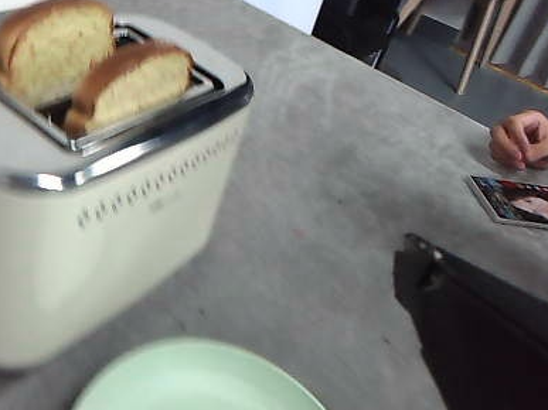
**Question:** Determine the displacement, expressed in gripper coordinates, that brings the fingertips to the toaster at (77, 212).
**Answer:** Left: 2.5 in, then down: 4.3 in, then forward: 8.8 in

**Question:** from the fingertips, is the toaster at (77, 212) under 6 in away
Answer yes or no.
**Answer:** No

